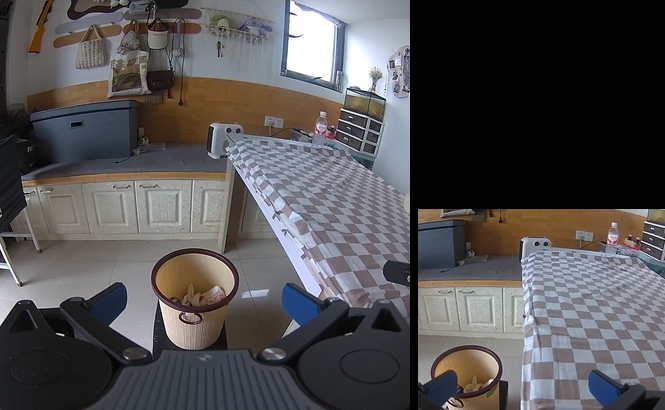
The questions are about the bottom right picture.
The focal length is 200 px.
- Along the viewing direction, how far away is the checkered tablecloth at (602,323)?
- 18.6 in
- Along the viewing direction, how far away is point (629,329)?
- 18.2 in
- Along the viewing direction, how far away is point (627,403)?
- 2.7 in
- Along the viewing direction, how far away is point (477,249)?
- 69.9 in
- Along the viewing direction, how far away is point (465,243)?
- 66.1 in
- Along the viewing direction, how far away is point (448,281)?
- 50.9 in
